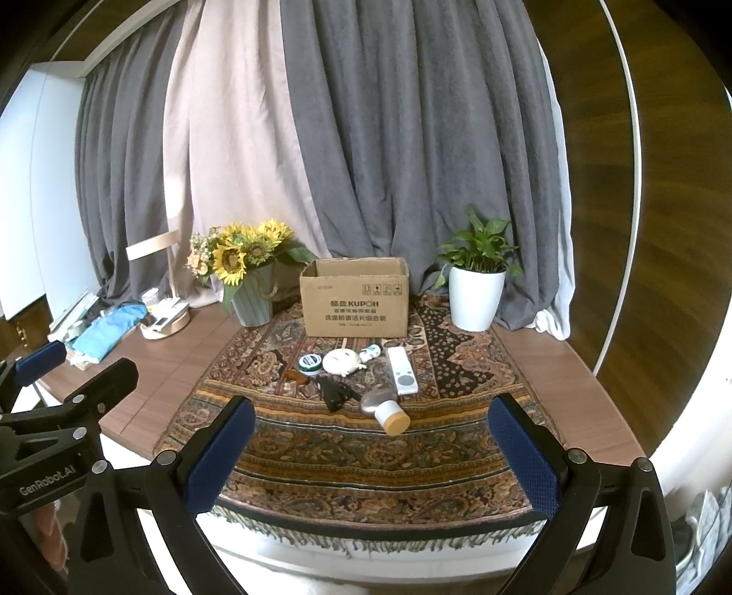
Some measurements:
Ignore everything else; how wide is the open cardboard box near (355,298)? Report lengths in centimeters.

~23.0 centimeters

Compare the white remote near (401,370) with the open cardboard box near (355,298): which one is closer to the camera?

The white remote

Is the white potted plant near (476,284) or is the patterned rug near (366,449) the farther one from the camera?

The white potted plant

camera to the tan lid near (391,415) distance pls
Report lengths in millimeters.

~375 millimeters

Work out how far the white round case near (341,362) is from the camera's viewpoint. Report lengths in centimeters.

~50.0 centimeters

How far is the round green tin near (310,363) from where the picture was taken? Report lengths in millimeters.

~527 millimeters

